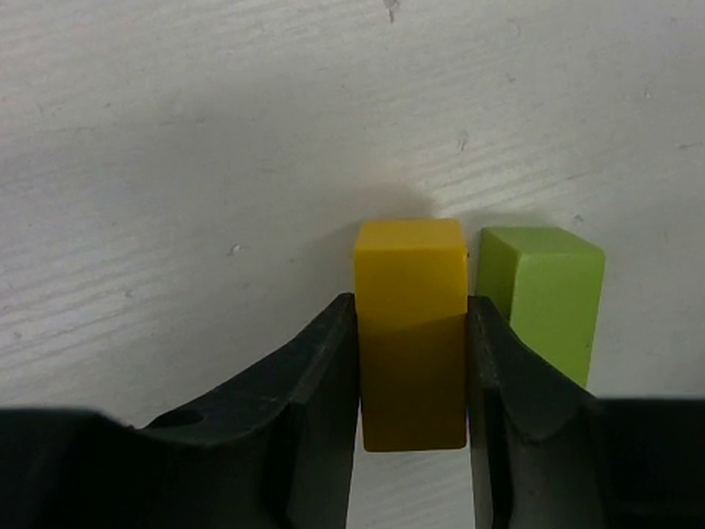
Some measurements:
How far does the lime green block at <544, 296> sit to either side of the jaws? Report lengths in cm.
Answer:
Right: 3.4 cm.
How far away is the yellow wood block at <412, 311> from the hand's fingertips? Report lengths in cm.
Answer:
Around 2.0 cm.
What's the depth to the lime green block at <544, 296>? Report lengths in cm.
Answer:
Around 14.4 cm.
